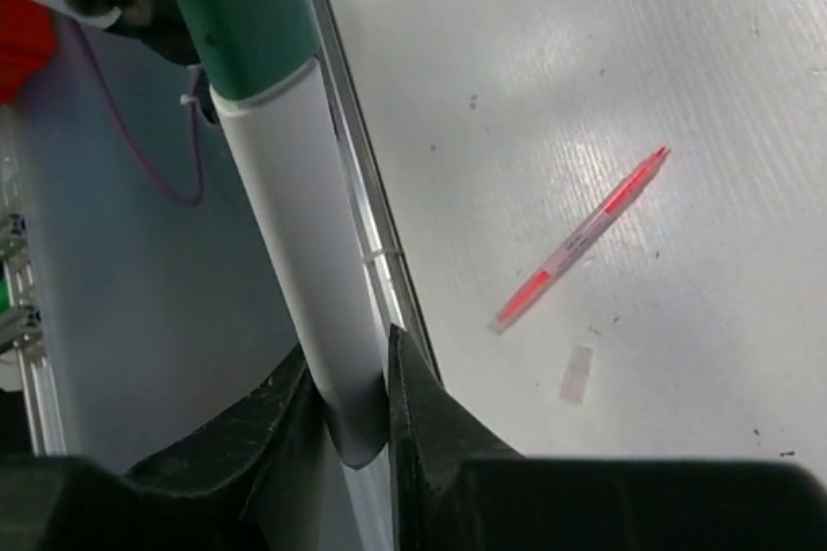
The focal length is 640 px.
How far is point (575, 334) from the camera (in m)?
0.37
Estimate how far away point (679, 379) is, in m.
0.34
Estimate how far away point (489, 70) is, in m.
0.41
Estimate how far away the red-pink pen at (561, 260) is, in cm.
37.3
